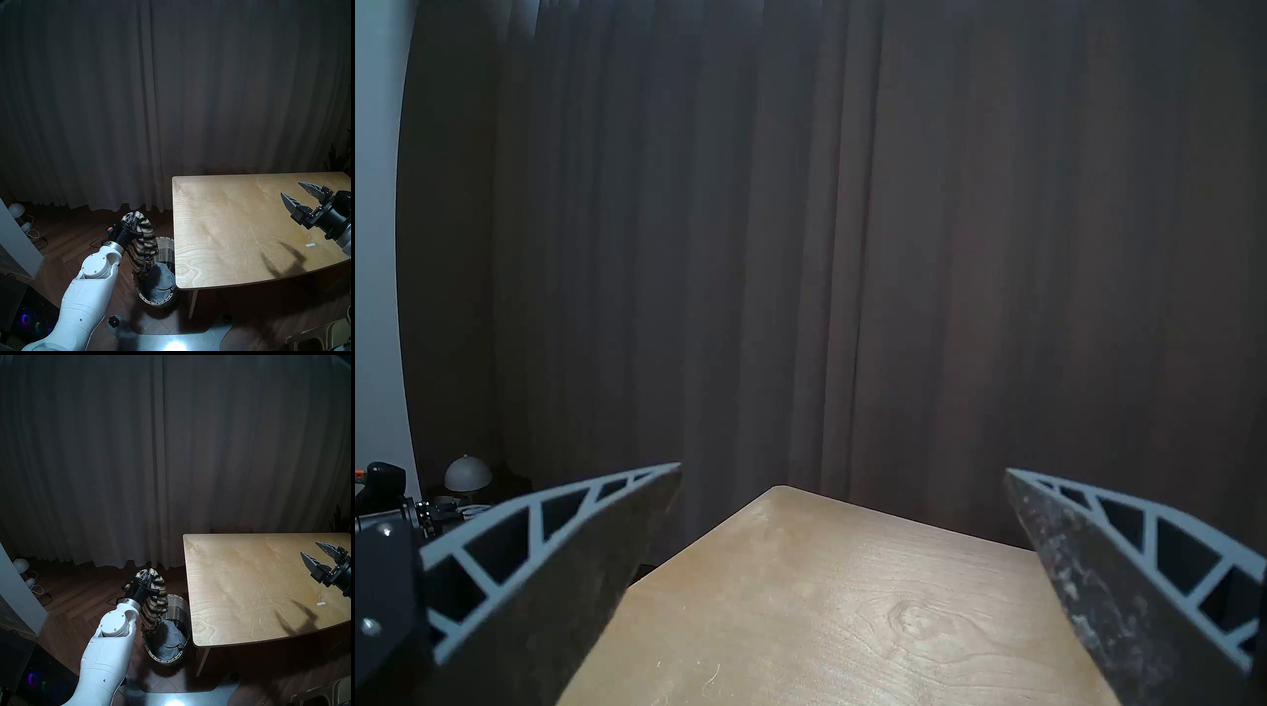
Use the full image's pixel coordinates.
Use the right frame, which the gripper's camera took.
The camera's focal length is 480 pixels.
Query: How far back from the lens is the wooden table @ (834, 671)?
Result: 38.9 cm
Query: How far off is the spot at pixel (684, 652) from whoever took this picture?
Result: 40.4 cm
Query: Where along the depth axis is the spot at pixel (581, 226), counting from the camera?
Result: 169.8 cm
Query: Which would the camera see as farther away: the spot at pixel (964, 352) or the spot at pixel (1061, 574)?
Result: the spot at pixel (964, 352)
Query: Along the viewing direction, how far away is the spot at pixel (809, 545)?
Result: 57.0 cm
Query: Would you say the spot at pixel (466, 198) lies more than 290 cm from where the camera is? True or false?
Result: false
Query: Say the depth of the spot at pixel (1189, 144).
Result: 81.3 cm
